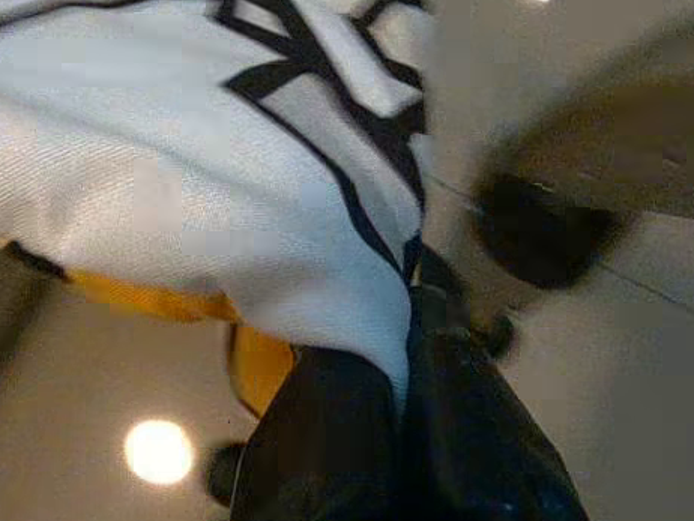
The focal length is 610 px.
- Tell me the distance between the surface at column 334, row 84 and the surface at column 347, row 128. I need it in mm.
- 12 millimetres
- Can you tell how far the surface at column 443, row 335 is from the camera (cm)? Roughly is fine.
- 8 centimetres
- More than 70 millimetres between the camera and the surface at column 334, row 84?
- yes
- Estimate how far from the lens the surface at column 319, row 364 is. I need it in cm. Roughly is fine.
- 7 centimetres
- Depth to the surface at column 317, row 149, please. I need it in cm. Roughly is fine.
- 9 centimetres
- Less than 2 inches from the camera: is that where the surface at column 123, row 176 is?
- no
